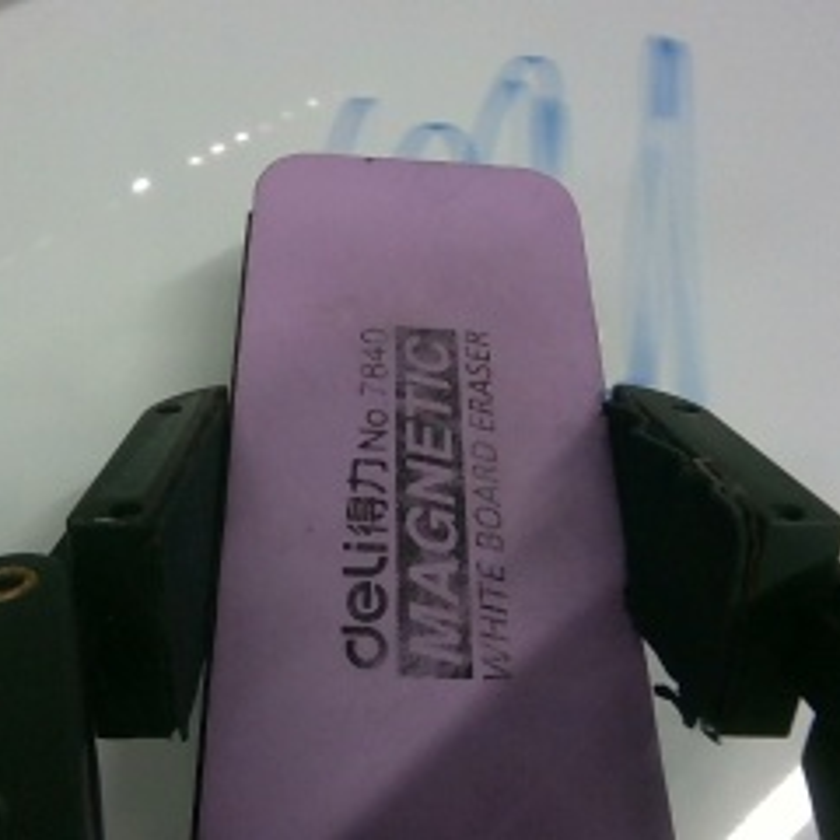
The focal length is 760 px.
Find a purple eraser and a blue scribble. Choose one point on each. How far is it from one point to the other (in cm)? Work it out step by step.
Purple eraser: pixel (432, 691), depth ≈ 7.6 cm
Blue scribble: pixel (663, 288), depth ≈ 14.7 cm
Offset across the image ≈ 7.5 cm
Depth offset = 14.7 - 7.6 = 7.1 cm
Distance = √(offset across the image² + depth offset²) = √(7.5² + 7.1²) = 10.3 cm
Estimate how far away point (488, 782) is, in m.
0.073
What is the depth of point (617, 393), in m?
0.093
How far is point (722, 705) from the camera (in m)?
0.070
